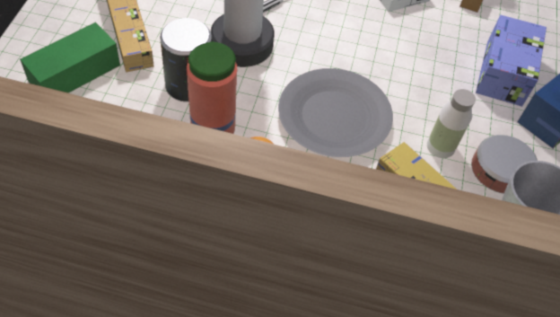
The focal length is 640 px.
range to the block at [73, 60]: 37.2 inches
pixel [488, 52] z-depth: 40.9 inches
the block at [73, 60] distance from pixel [488, 52]: 25.6 inches
more distant of pixel [381, 158] / pixel [371, 82]: Pixel [371, 82]
closer one (pixel [6, 219], pixel [186, 101]): Pixel [6, 219]
depth reading for pixel [193, 247]: 13.7 inches
pixel [18, 27] z-depth: 41.2 inches
